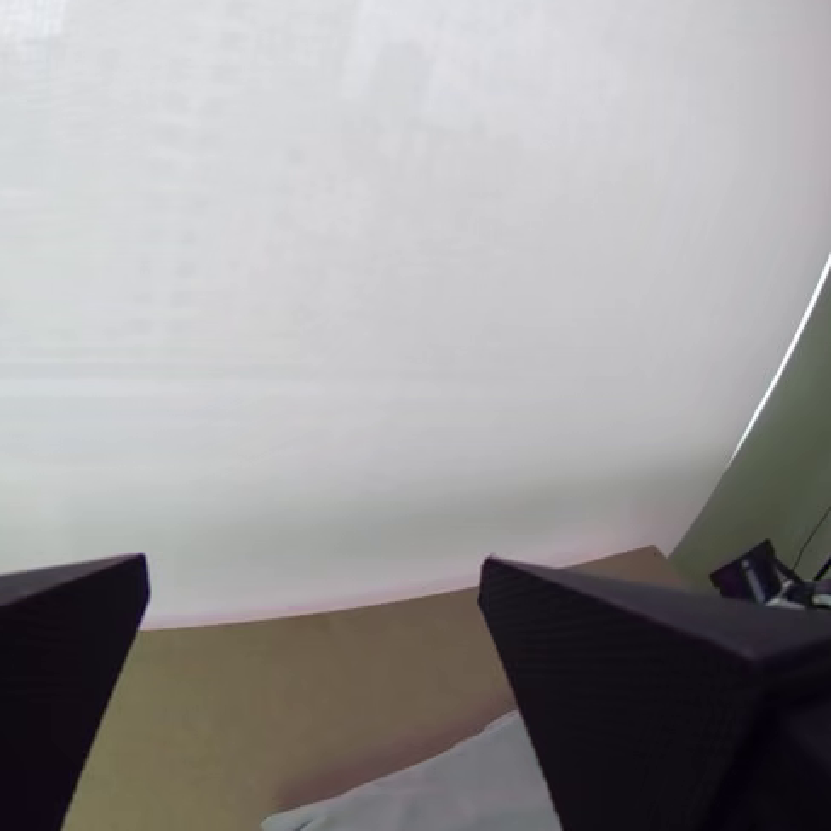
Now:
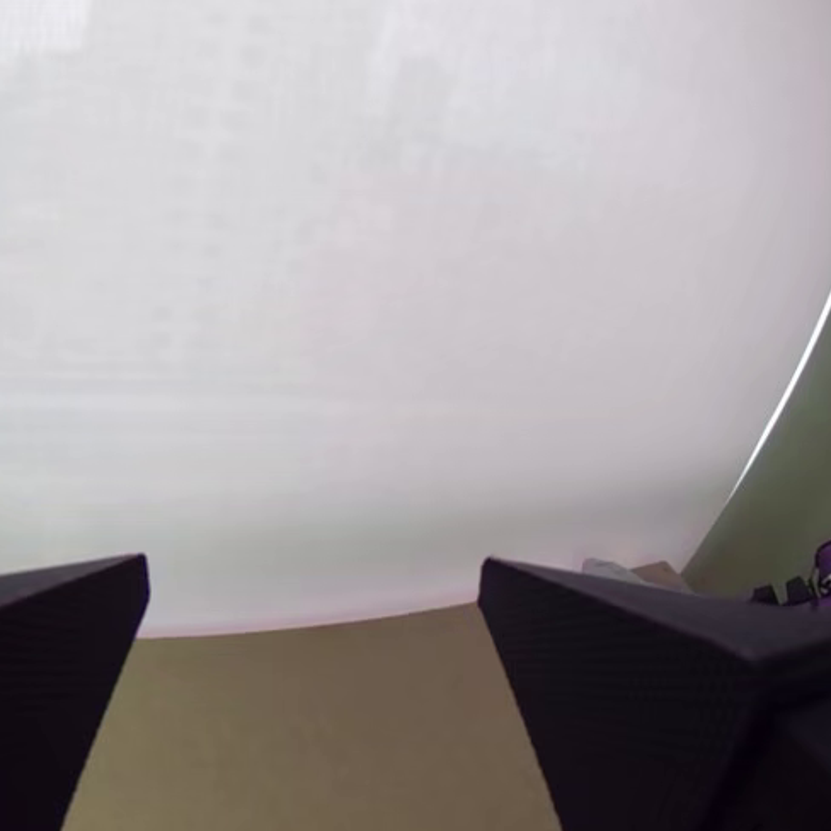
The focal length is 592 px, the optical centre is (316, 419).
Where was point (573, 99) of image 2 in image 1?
[561, 82]
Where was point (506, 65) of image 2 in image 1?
[493, 47]
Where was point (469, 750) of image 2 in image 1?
[459, 739]
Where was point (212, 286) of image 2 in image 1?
[192, 275]
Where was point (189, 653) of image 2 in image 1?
[176, 645]
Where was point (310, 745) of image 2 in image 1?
[300, 737]
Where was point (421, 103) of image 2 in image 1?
[406, 85]
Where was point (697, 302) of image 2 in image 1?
[686, 287]
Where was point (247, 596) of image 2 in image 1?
[234, 587]
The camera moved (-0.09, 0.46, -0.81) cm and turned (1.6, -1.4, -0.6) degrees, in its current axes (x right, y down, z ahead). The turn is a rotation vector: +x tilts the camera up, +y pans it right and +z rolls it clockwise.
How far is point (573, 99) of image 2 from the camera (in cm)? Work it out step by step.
Same point in image 1: (561, 82)
Lens distortion: too large to triangulate
Depth: about 40.7 cm
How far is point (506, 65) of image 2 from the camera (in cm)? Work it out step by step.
Same point in image 1: (493, 47)
Lens distortion: too large to triangulate
Depth: about 37.5 cm
